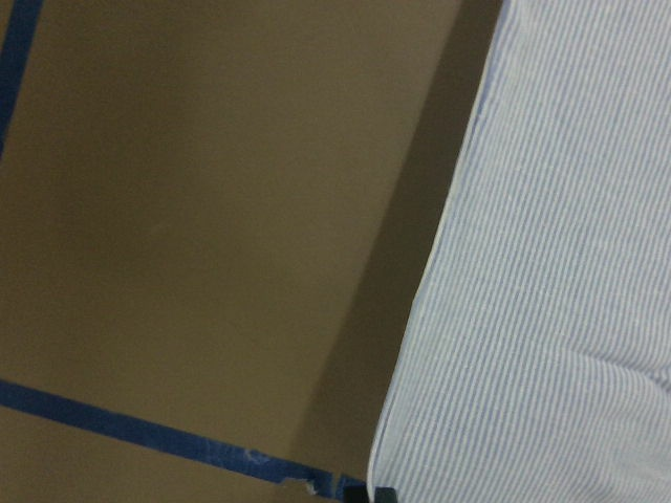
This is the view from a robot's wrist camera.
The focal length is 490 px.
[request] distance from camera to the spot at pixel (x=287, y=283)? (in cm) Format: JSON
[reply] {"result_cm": 18.1}
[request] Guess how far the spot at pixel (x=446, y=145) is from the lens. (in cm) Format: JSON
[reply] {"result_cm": 17.9}
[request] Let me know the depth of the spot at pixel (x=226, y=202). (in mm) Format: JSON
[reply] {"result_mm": 179}
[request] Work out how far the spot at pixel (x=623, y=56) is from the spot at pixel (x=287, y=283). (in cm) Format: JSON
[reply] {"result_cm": 14.8}
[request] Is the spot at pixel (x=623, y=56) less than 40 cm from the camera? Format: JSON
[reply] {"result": true}
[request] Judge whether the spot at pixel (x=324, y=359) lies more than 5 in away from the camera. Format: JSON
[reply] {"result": true}
